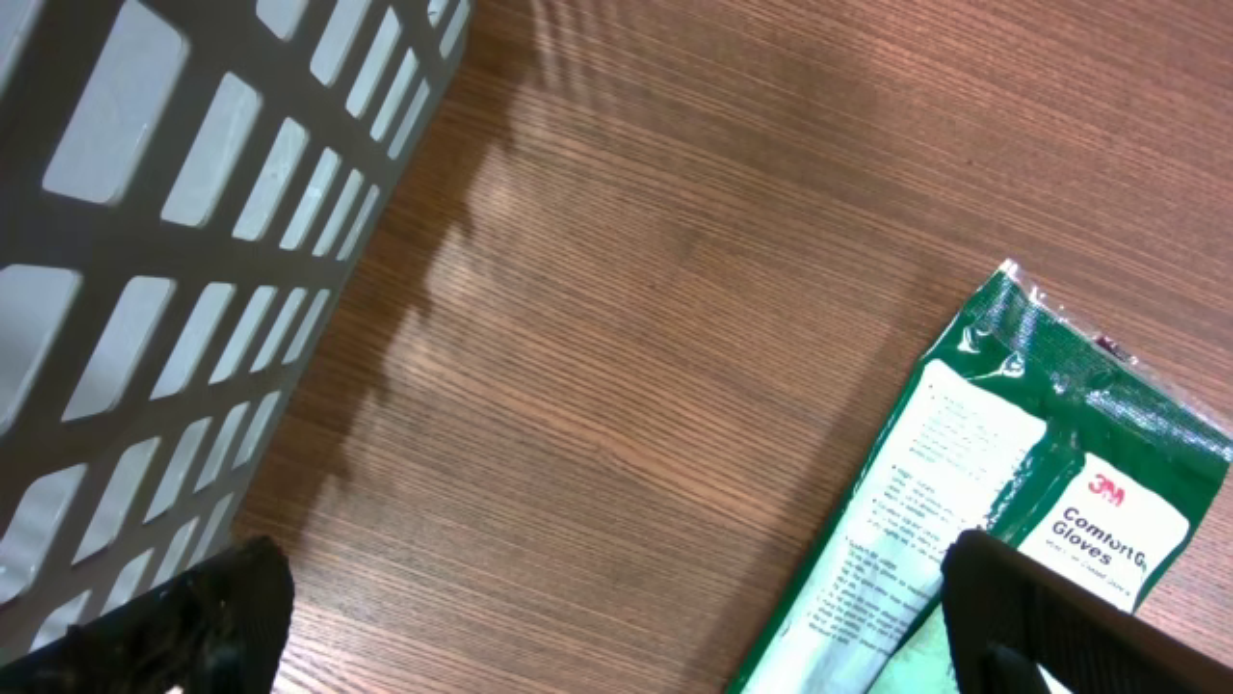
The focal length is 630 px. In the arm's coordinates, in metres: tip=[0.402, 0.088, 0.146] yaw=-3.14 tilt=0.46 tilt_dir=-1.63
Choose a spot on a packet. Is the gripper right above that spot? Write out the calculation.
Packet: pixel (1043, 446)
Spot straight below the gripper: (606, 434)
Gap right in the picture ≈ 0.173 m
Gap up in the picture ≈ -0.003 m
Picture right, in the arm's axes = (cos(yaw), sin(yaw)) = (cos(-3.14), sin(-3.14)) = (-1.000, -0.002)
Picture up, in the arm's axes = (-sin(yaw), cos(yaw)) = (0.002, -1.000)
Move = gap right × picture right + gap up × picture up = 0.173 × (-1.000, -0.002) + (-0.003) × (0.002, -1.000) = (-0.173, 0.003) m
Target = tip + move = (0.402, 0.088) + (-0.173, 0.003) = (0.229, 0.091) m
Length of the move = √((-0.173)² + 0.003²) = 0.173 m
Lined up (within 0.02 m)? 0.173 ≥ 0.02, so no
